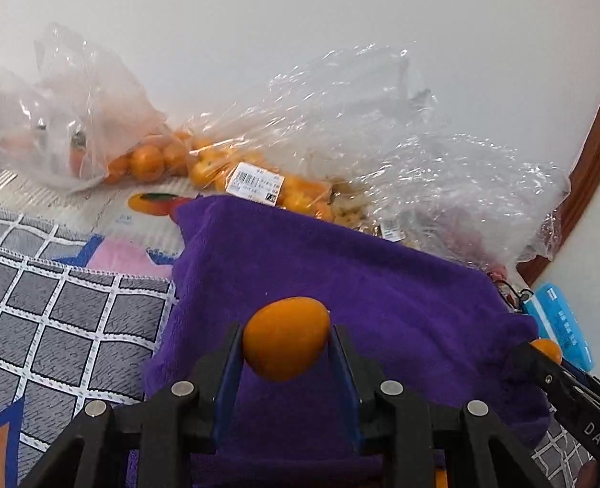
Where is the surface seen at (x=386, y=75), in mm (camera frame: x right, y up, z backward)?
(88, 171, -254)

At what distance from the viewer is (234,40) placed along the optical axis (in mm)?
287

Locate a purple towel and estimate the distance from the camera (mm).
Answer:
(363, 288), 266 mm

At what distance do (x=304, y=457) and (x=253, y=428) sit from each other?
0.033 meters

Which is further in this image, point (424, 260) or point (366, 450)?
point (424, 260)

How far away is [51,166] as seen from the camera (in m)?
0.194

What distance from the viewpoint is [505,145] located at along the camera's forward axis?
400mm

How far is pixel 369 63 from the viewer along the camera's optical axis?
24.8 cm

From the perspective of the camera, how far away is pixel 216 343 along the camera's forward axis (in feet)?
0.534

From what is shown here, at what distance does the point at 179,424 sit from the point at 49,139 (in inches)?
10.02

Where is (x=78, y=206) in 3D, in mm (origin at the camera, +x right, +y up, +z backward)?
(-204, 38, -215)

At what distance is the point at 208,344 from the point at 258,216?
0.401ft

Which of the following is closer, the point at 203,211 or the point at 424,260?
the point at 203,211

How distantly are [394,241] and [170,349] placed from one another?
260mm

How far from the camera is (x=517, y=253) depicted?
413 millimetres

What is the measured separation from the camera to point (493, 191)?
277 millimetres

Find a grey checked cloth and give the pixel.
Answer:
(27, 288)

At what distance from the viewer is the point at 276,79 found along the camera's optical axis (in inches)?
10.63

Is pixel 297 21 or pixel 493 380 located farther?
pixel 297 21
